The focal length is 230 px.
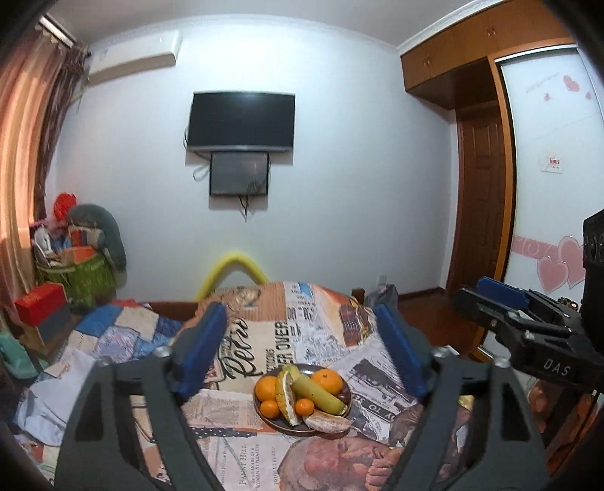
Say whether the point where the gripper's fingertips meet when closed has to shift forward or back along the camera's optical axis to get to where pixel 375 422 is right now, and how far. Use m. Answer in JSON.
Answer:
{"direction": "forward", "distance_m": 0.189}

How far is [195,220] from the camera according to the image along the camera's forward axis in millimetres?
1504

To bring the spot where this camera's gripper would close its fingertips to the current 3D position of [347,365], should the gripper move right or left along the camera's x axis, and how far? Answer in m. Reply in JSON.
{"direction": "right", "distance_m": 0.107}

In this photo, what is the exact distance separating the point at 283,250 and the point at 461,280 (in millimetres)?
1820

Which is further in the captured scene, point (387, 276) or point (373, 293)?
point (387, 276)

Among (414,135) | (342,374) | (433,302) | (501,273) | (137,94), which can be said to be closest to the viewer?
(342,374)

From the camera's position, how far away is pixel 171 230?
1465 mm

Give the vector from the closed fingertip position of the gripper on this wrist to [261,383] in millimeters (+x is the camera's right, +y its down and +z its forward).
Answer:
(-79, 232, 249)

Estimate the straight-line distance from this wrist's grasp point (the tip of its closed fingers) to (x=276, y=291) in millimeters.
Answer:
753

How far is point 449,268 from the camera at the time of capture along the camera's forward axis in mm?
2128

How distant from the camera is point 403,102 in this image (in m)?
1.729

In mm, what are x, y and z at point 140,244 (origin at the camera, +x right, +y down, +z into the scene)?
(-1199, 5, 1408)

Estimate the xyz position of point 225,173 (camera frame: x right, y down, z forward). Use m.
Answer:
(-0.513, -0.466, 1.425)

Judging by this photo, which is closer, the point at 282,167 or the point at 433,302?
the point at 282,167

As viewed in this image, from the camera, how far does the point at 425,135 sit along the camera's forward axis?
1855 millimetres

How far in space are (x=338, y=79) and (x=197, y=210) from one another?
1522 millimetres

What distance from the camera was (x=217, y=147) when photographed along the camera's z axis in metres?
1.371

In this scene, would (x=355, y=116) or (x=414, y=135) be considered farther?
(x=414, y=135)

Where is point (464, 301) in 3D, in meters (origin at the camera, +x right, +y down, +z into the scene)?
(0.120, 0.043, 0.139)

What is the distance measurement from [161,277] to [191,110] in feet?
4.029

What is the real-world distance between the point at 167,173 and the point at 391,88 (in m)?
2.013

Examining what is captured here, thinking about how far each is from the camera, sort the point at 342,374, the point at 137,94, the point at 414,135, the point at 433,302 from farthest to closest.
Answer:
the point at 433,302 > the point at 414,135 > the point at 137,94 > the point at 342,374

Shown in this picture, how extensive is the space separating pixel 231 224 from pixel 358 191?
3.315 ft

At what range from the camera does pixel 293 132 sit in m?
1.490

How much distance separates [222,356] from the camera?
1.729 feet

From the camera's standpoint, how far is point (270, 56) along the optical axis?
136.9 centimetres

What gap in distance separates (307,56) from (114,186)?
1.814 metres
